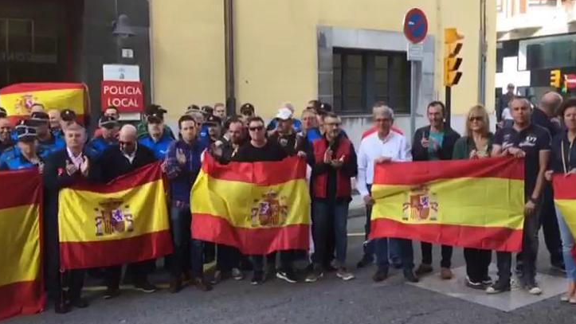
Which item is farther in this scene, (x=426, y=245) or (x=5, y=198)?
(x=426, y=245)

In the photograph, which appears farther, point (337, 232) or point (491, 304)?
point (337, 232)

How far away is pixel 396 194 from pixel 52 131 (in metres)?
3.88

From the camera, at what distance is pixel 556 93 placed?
7.56 metres

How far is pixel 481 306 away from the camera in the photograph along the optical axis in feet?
19.0

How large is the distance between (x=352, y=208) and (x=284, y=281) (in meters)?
4.46

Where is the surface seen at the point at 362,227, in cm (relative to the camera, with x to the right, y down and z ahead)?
(115, 100, 992)

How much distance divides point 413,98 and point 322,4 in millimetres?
4902

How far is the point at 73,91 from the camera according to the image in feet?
29.6

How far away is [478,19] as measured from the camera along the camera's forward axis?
1743 centimetres

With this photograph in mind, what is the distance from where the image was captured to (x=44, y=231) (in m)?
6.03

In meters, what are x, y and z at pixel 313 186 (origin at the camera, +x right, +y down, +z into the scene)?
(0.27, 0.26, 6.93)

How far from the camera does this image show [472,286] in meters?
6.32

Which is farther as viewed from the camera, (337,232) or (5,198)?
(337,232)

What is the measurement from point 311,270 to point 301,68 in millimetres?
7928

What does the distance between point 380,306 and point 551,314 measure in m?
1.46

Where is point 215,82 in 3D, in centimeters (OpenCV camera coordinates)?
(-145, -159, 1295)

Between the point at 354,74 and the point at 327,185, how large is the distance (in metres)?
9.18

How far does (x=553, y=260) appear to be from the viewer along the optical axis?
7.03 m

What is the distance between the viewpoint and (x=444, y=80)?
39.7 ft

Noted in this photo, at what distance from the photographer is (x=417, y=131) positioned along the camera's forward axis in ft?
22.5
